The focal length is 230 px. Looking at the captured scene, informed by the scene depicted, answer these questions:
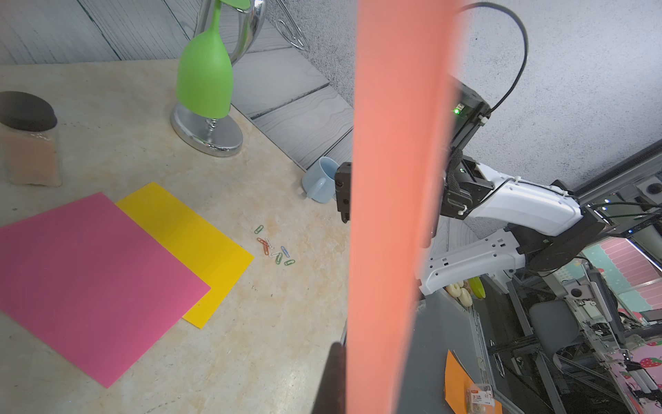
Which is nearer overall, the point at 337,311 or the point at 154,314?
the point at 154,314

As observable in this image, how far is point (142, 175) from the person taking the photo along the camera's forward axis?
392mm

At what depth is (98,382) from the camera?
0.249m

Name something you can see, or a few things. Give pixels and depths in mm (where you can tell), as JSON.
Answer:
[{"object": "yellow document", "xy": [201, 244], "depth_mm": 393}, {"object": "green glass", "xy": [204, 71]}, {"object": "magenta document", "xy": [89, 279], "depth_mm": 285}, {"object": "sheet", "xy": [390, 178]}, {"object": "dark-lidded jar", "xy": [26, 143]}]

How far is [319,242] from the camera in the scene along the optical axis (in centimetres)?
58.6

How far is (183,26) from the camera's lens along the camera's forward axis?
0.580 metres

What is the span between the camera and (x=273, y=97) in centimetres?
69.2

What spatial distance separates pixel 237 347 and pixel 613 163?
916mm

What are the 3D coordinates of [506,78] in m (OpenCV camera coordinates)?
(0.390, -0.310, 0.541)

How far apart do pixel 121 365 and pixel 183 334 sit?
0.064 m

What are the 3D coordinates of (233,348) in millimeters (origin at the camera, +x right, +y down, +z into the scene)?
(-157, 181, 345)

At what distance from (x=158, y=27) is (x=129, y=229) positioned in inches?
18.74

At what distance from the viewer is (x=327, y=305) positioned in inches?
19.66

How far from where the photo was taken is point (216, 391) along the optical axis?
0.307 m

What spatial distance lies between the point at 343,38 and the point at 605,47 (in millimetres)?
551

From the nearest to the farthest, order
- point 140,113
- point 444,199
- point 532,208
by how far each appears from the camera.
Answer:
point 444,199 < point 532,208 < point 140,113

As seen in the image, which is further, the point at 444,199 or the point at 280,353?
the point at 280,353

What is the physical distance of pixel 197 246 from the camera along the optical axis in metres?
0.388
